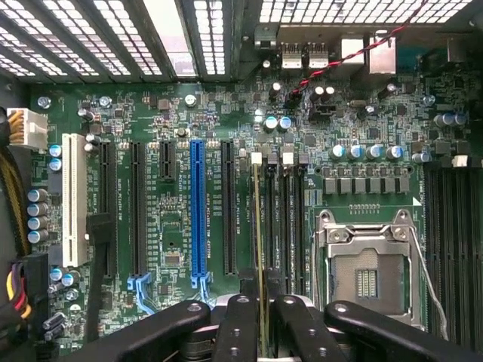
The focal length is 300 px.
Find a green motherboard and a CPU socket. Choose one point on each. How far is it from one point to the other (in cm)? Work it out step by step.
Green motherboard: pixel (362, 151), depth ≈ 21.2 cm
CPU socket: pixel (366, 271), depth ≈ 20.8 cm
Offset across the image ≈ 8.5 cm
Depth offset = 21.2 − 20.8 = 0.4 cm
Straight-line distance = √(offset across the image² + depth offset²) = √(8.5² + 0.4²) = 8.5 cm
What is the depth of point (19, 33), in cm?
14.2
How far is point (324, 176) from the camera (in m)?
0.210
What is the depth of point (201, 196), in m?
0.197
